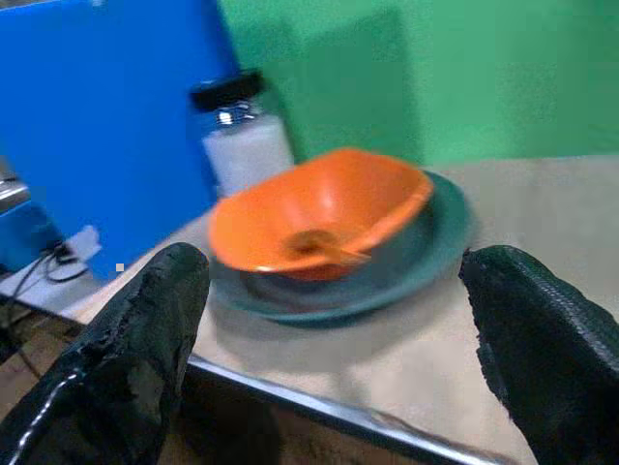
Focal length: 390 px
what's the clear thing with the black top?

a jar or bottle with a black lid

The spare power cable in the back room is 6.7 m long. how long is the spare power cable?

The spare power cable is 6.7 m long.

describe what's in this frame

A blurry view between two dark gripper fingers of an orange bowl on a dark green plate on a tabletop, with a black-lidded container behind it and blue and green panels in the background.

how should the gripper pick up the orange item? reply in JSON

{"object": "orange bowl", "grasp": "pinch the rim", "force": "gentle", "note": "keep it level and lift straight up off the plate"}

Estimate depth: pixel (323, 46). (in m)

0.442 m.

